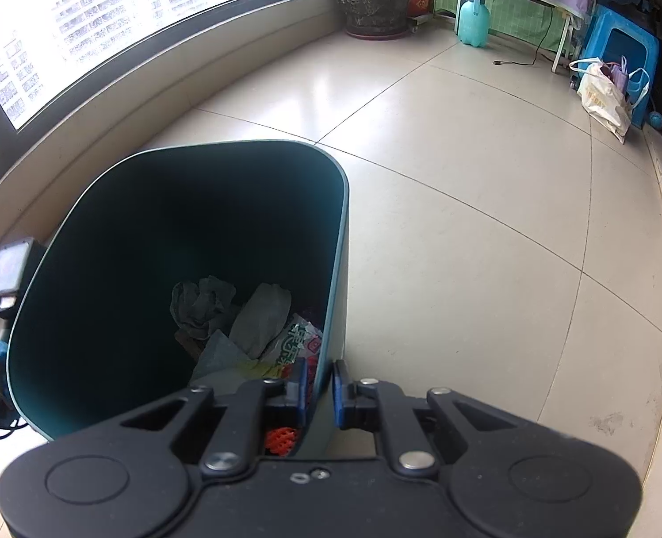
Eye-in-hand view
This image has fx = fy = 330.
**Now determine: the point at (214, 44) or the point at (126, 394), which is farther from the camera?**
The farther one is the point at (214, 44).

**Not the pixel distance, the real one: how far is the point at (299, 343) from the teal trash bin seen at (107, 385)?**
They're about 20.0 centimeters apart.

**what is distance of the teal trash bin seen at (107, 385) to the camera**
I'd say 22.1 centimeters.

**please estimate depth for the point at (474, 317)**
Looks like 42.7 centimeters.

